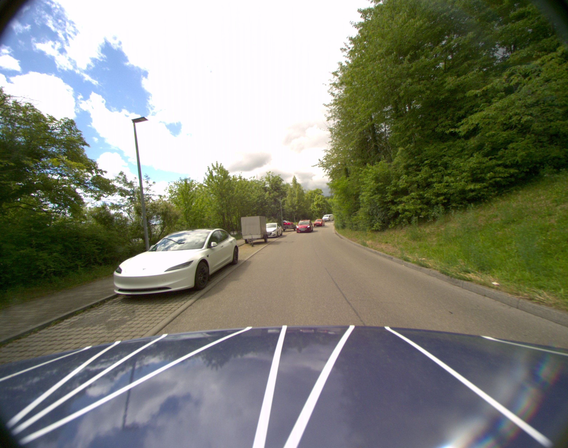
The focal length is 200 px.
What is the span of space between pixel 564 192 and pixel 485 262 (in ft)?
11.8

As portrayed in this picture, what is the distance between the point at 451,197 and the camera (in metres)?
8.05

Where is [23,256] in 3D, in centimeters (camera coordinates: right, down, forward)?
(-654, 77, 498)

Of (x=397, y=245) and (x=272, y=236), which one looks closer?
(x=397, y=245)

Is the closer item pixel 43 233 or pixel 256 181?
pixel 43 233

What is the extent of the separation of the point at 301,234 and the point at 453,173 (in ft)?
55.7

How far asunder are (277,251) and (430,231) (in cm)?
740

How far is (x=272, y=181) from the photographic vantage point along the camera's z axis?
136ft

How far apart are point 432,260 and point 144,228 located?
12.0m

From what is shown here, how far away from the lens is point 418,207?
895 centimetres

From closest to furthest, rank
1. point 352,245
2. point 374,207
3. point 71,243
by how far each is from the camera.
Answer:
point 71,243 → point 374,207 → point 352,245

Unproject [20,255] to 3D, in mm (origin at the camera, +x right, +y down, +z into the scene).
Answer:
(-6586, 722, 4956)

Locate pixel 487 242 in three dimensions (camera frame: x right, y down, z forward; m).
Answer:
(5.68, 0.45, 5.59)

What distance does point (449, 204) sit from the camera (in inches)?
335

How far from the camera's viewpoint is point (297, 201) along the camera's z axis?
117 ft

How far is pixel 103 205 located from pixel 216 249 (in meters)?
7.24

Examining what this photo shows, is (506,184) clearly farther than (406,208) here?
No

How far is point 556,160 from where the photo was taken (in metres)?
6.06

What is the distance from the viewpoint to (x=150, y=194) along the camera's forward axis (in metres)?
11.8

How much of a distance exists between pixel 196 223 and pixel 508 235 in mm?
16690

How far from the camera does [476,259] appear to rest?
4417 millimetres

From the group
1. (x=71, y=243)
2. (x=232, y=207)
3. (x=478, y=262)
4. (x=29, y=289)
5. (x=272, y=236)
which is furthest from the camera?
(x=232, y=207)

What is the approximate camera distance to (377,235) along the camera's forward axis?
38.4ft
